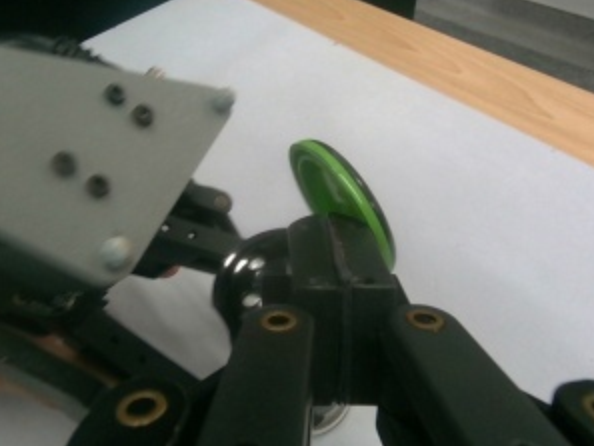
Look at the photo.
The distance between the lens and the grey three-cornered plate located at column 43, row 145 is 6.5 centimetres.
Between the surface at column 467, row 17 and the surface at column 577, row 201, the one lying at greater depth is the surface at column 467, row 17.
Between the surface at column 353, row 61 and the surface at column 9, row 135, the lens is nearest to the surface at column 9, row 135.
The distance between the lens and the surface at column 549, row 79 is 35.1 centimetres.
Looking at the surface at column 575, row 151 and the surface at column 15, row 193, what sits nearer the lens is the surface at column 15, row 193.
